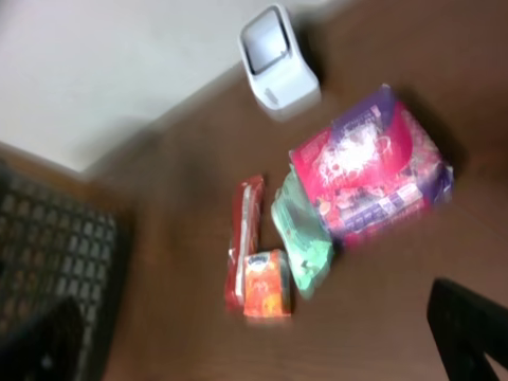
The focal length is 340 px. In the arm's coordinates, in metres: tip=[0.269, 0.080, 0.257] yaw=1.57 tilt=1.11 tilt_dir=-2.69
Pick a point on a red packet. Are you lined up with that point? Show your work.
Red packet: pixel (247, 197)
Where the gripper would land if it went straight down: (472, 358)
Gap right in the picture ~ -0.214 m
Gap up in the picture ~ 0.207 m
Picture right, in the arm's axes = (cos(yaw), sin(yaw)) = (cos(1.57), sin(1.57)) = (0.001, 1.000)
Picture up, in the arm's axes = (-sin(yaw), cos(yaw)) = (-1.000, 0.001)
Move = gap right * picture right + gap up * picture up = -0.214 * (0.001, 1.000) + 0.207 * (-1.000, 0.001) = (-0.207, -0.214) m
Target = tip + move = (0.269, 0.080) + (-0.207, -0.214) = (0.062, -0.134) m
Length of the move = sqrt((-0.207)**2 + (-0.214)**2) = 0.298 m
Lined up (within 0.02 m)? 0.298 >= 0.02, so no
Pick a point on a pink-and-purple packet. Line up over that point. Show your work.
Pink-and-purple packet: pixel (374, 173)
Where the gripper would land if it went straight down: (472, 358)
Gap right in the picture ~ -0.026 m
Gap up in the picture ~ 0.154 m
Picture right, in the arm's axes = (cos(yaw), sin(yaw)) = (cos(1.57), sin(1.57)) = (0.001, 1.000)
Picture up, in the arm's axes = (-sin(yaw), cos(yaw)) = (-1.000, 0.001)
Move = gap right * picture right + gap up * picture up = -0.026 * (0.001, 1.000) + 0.154 * (-1.000, 0.001) = (-0.154, -0.026) m
Target = tip + move = (0.269, 0.080) + (-0.154, -0.026) = (0.115, 0.054) m
Length of the move = sqrt((-0.154)**2 + (-0.026)**2) = 0.156 m
Already lined up (within 0.02 m)? 0.156 >= 0.02, so no
